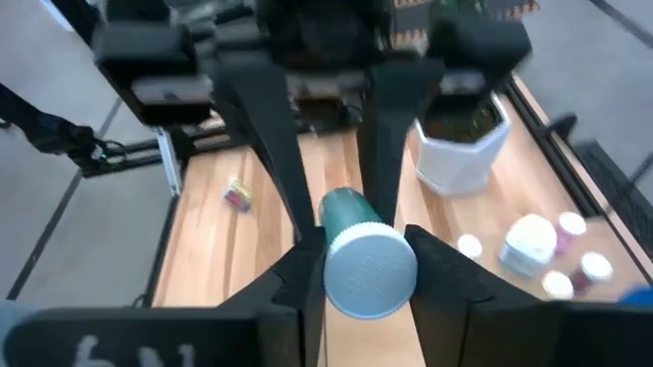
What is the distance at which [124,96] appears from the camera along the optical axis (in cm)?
14.3

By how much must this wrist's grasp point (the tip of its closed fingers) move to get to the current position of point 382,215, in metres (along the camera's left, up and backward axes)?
(-0.011, 0.007, -0.025)

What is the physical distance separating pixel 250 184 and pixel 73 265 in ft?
5.68

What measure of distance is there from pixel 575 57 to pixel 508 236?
2.24 m

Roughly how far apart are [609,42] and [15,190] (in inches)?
161.77

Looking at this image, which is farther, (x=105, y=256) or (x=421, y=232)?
(x=105, y=256)

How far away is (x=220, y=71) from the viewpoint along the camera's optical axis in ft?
0.44

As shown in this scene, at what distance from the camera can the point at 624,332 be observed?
0.04 meters

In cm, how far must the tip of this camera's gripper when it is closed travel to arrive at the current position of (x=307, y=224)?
2.9

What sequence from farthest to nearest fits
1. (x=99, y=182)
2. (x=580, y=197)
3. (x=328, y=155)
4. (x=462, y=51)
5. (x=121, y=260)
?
(x=99, y=182) > (x=121, y=260) > (x=328, y=155) > (x=580, y=197) > (x=462, y=51)

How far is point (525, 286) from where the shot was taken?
1.387 ft

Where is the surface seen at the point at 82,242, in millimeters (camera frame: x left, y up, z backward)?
(1444, -326, -1902)

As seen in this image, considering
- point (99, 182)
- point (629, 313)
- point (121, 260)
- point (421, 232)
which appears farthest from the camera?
point (99, 182)

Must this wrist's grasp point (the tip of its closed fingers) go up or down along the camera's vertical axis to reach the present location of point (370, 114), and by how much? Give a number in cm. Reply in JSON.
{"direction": "up", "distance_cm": 5.0}

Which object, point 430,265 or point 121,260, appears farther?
point 121,260

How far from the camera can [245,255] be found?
0.59 meters

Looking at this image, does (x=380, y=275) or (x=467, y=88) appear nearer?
(x=380, y=275)

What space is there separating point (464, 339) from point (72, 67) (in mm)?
4098

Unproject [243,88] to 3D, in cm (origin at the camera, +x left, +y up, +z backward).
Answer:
(3.5, 4.0, -13.3)

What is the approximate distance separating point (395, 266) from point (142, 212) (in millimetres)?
2183

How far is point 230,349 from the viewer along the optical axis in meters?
0.04

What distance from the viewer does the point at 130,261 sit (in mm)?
1748

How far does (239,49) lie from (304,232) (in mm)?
84

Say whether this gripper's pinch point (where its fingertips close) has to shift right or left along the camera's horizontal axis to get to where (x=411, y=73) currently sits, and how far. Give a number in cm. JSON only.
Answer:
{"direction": "right", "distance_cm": 2.4}

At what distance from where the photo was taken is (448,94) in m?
0.18

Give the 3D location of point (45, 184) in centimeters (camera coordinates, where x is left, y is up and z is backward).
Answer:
(201.8, 1.6, -231.2)

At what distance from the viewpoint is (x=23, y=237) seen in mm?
2030
